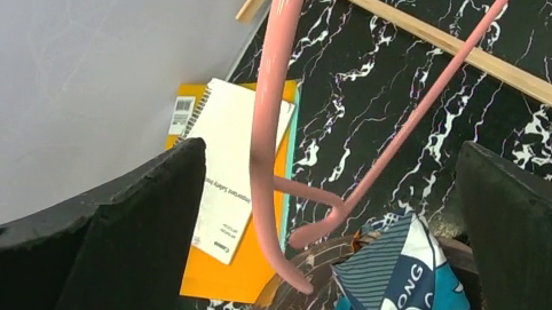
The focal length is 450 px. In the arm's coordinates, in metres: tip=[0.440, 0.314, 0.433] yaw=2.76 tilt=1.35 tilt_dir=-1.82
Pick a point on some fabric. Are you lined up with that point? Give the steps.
Fabric: pixel (401, 303)
Spot straight below the gripper: (527, 252)
Offset right in the picture ~ -0.104 m
Offset up in the picture ~ -0.048 m
Picture right, in the arm's axes = (cos(yaw), sin(yaw)) = (cos(2.76), sin(2.76)) = (-0.928, 0.372)
Picture up, in the arm's axes = (-sin(yaw), cos(yaw)) = (-0.372, -0.928)
Move = offset right * picture right + offset up * picture up = -0.104 * (-0.928, 0.372) + (-0.048) * (-0.372, -0.928) = (0.114, 0.006) m
Target = tip + move = (0.440, 0.314) + (0.114, 0.006) = (0.554, 0.320) m
Length of the move = sqrt(0.114**2 + 0.006**2) = 0.114 m
Lined up (within 0.02 m)? 0.114 >= 0.02, so no
